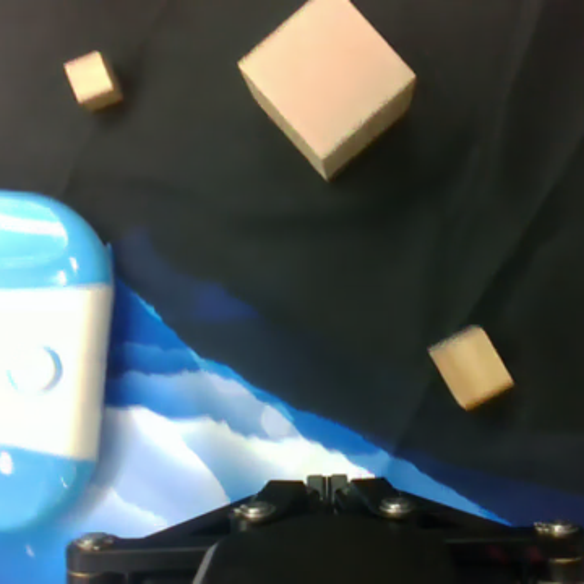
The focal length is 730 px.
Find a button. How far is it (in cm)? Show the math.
Position in the image: (34, 373)
Edges: (8, 369), (60, 369)
Apparent size = 60 − 8 = 52 px
Actual size ≈ 2.6 cm
Depth = focal length × actual size ÷ apparent size = 730 × 2.6 ÷ 52 = 36.5 cm
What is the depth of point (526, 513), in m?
0.386
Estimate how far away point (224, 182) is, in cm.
39.6
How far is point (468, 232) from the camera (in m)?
0.393
